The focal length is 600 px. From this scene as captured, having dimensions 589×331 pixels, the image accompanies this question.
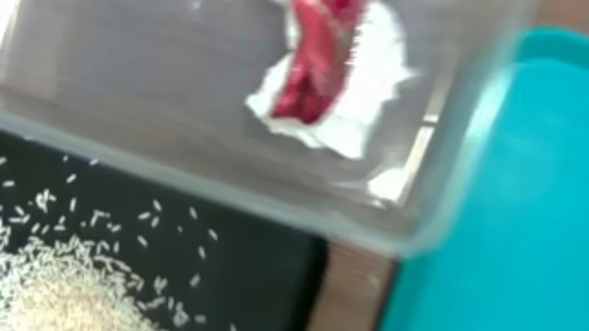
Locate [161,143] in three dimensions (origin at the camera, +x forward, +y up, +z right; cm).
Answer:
(35.5, 1.2, -7.6)

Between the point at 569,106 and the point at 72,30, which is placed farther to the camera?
the point at 72,30

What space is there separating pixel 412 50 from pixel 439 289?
140 millimetres

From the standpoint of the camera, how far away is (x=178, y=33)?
356 millimetres

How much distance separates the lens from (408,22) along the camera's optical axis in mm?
344

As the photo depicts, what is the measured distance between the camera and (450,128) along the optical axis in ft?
1.11

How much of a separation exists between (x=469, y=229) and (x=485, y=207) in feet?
0.05

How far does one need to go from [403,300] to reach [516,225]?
7.9 cm

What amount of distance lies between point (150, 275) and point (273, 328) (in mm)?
78

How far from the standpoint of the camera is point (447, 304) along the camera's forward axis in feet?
1.10

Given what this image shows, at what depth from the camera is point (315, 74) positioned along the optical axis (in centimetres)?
28.3

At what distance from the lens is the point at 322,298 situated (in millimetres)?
344

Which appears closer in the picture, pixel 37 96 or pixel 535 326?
pixel 535 326

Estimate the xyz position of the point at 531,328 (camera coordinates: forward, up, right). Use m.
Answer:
(0.332, -0.096, 0.139)

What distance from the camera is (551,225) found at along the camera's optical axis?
1.092 ft

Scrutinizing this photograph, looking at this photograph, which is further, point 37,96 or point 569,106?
point 37,96

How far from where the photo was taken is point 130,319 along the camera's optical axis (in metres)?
0.35

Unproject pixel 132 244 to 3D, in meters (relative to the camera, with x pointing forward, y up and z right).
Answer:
(0.355, -0.046, -0.094)

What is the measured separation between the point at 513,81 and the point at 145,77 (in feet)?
0.70

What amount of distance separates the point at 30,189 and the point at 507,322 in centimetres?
29.0

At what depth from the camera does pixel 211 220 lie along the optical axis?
352 mm
